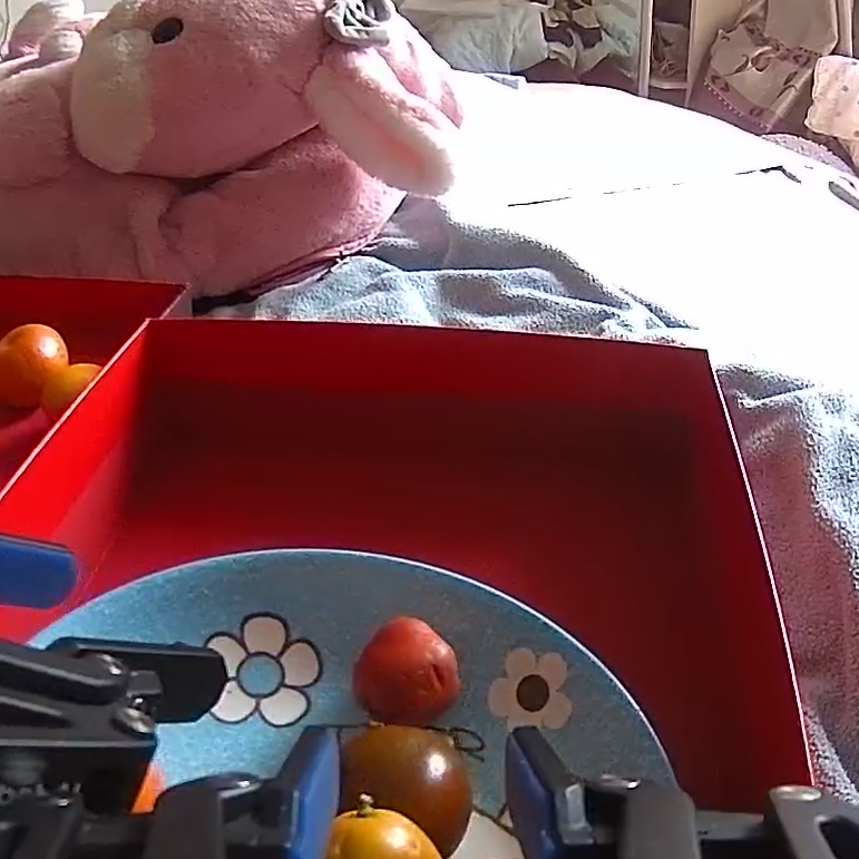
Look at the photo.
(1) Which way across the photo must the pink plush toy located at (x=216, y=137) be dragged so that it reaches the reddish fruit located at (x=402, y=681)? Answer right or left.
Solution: right
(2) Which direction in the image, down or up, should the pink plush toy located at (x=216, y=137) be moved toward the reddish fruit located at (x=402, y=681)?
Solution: down
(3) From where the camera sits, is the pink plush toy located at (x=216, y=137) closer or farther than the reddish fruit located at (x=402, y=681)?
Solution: farther
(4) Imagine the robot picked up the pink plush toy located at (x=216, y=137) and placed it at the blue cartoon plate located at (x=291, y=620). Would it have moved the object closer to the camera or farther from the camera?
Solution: closer
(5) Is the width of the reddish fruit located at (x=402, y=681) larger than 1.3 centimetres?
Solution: Yes
